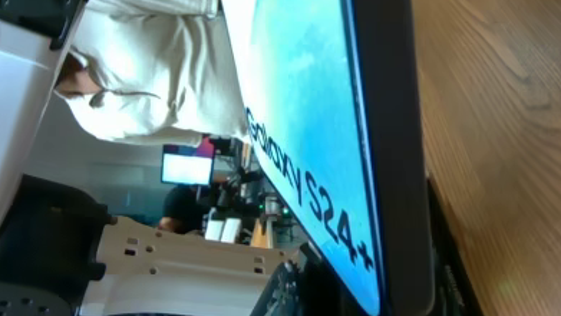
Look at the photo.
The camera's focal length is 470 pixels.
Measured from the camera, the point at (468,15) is 48.9 cm away.
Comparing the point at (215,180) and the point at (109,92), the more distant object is the point at (215,180).
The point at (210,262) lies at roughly 40.5 cm from the camera.
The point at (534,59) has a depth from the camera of 38.1 cm.
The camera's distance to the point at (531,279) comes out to 38.2 cm.
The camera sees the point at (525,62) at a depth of 39.4 cm.
